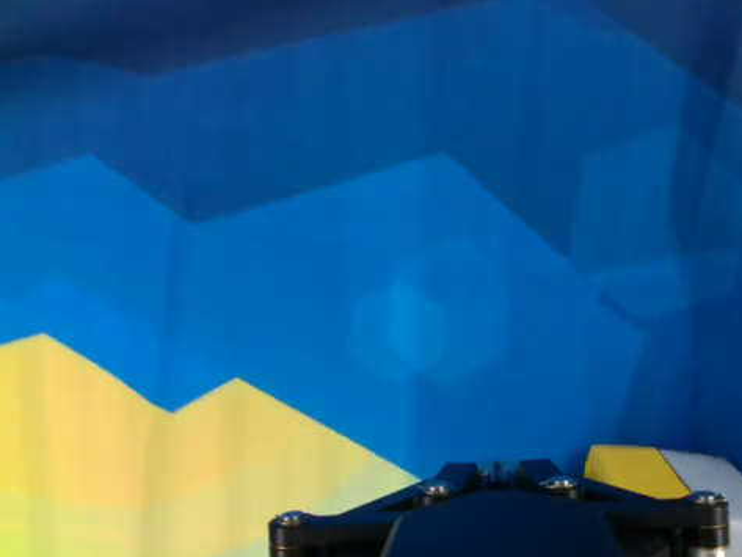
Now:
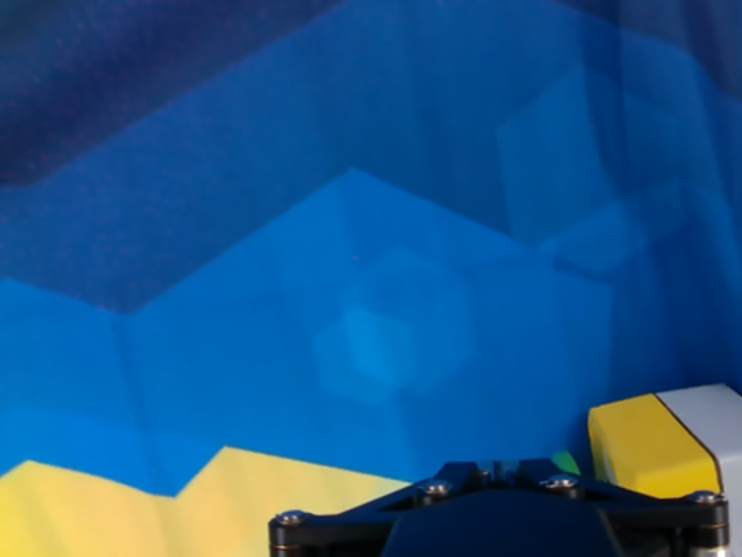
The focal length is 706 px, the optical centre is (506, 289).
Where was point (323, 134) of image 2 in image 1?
[389, 118]
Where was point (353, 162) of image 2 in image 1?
[412, 149]
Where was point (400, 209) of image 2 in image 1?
[450, 201]
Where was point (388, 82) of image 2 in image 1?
[457, 78]
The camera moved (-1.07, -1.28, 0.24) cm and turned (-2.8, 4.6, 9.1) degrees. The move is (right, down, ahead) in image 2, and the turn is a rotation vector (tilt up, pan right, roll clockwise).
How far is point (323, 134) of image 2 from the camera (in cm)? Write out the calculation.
In image 1: (389, 118)
Lens distortion: small
With the camera's turn undone = (389, 118) rotated by (2.8, -4.6, -9.1) degrees = (299, 104)
Parallax in y = 104 - 134 = -30 px
Pixels from centre = 104 - 289 = -185 px
Depth = (focal length · move down - pixels from centre · move ahead) / parallax = (706 · (-1.28) - (-185) · 0.24) / (-30) = (-903.68 - (-44.4)) / (-30) = -859.28 / (-30) = 28.6 cm
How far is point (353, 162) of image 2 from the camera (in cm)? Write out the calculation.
In image 1: (412, 149)
Lens distortion: small
With the camera's turn undone = (412, 149) rotated by (2.8, -4.6, -9.1) degrees = (328, 132)
Parallax in y = 132 - 162 = -30 px
Pixels from centre = 132 - 289 = -157 px
Depth = (focal length · move down - pixels from centre · move ahead) / parallax = (706 · (-1.28) - (-157) · 0.24) / (-30) = (-903.68 - (-37.68)) / (-30) = -866 / (-30) = 28.9 cm
